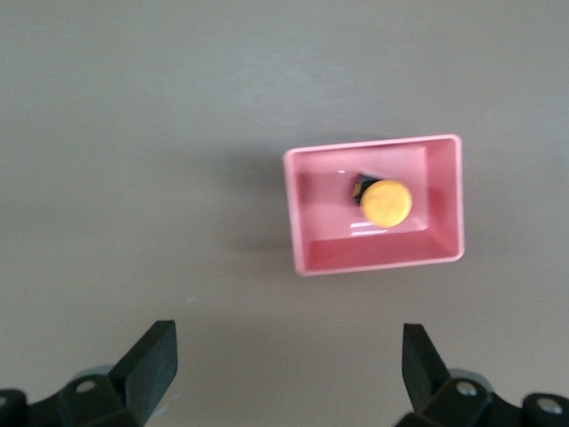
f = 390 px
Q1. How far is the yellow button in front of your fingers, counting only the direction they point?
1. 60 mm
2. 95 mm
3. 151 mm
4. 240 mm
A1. 3

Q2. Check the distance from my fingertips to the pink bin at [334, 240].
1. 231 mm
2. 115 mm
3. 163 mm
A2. 1

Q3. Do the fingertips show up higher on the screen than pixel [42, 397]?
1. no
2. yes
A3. 2

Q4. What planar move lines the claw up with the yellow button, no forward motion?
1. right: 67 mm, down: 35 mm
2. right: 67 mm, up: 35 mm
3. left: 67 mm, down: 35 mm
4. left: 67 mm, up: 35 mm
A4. 2

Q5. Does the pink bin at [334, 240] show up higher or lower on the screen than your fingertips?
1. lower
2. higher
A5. 2

